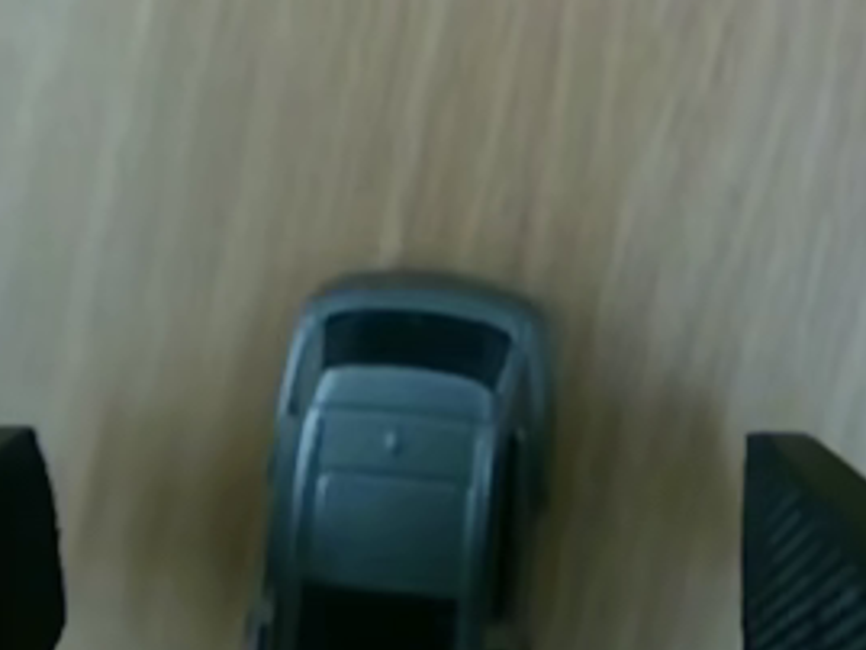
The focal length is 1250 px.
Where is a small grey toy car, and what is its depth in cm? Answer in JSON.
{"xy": [413, 442], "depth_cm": 11.2}
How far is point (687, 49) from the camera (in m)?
0.14
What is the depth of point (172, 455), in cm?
13.1
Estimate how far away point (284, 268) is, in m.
0.13
